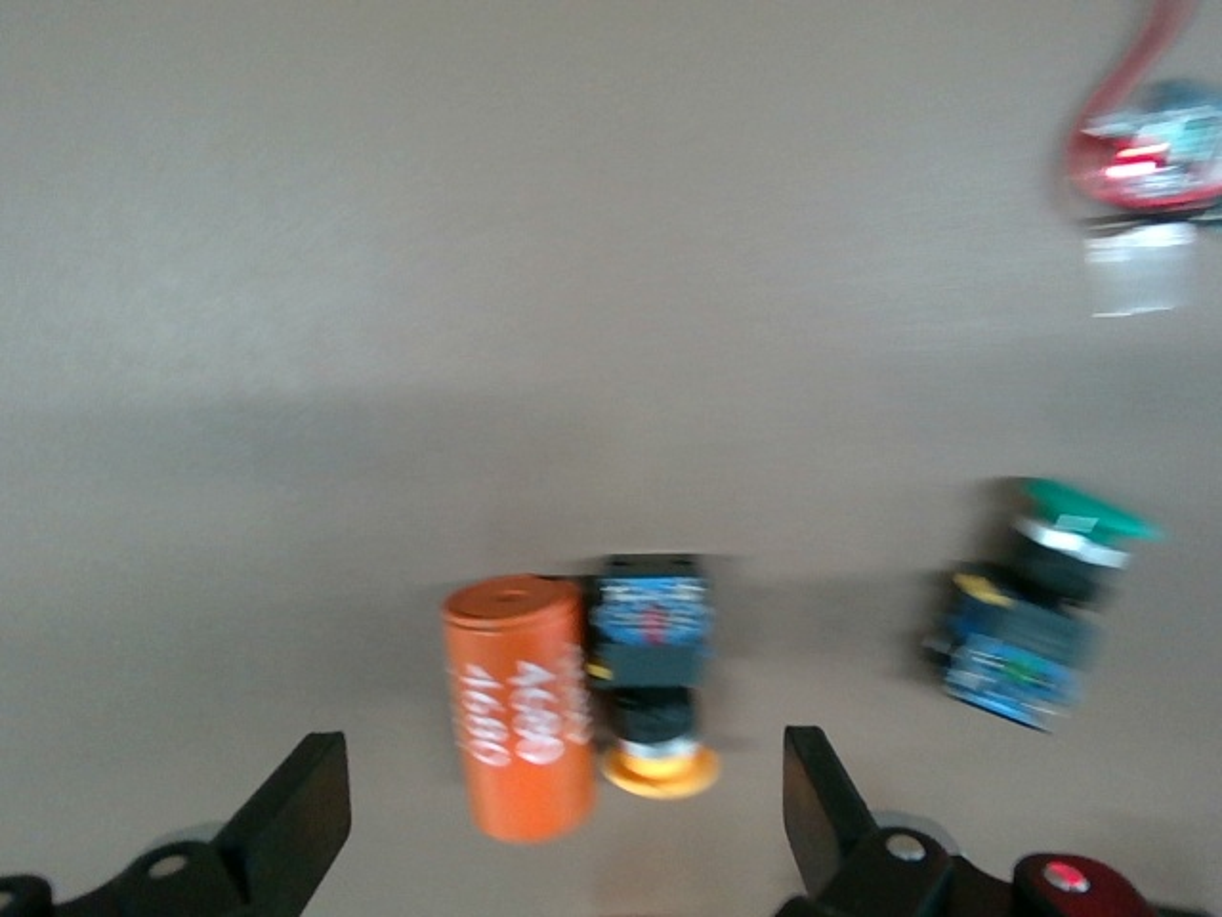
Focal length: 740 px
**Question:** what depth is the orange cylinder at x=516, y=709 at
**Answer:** 24.3 centimeters.

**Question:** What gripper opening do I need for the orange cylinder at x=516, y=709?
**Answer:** 4.5 centimeters.

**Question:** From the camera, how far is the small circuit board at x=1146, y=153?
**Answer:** 22.7 centimeters.

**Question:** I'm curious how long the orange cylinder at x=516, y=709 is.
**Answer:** 9.1 centimeters.

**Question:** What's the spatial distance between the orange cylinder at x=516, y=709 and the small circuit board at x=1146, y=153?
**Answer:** 26.5 centimeters.

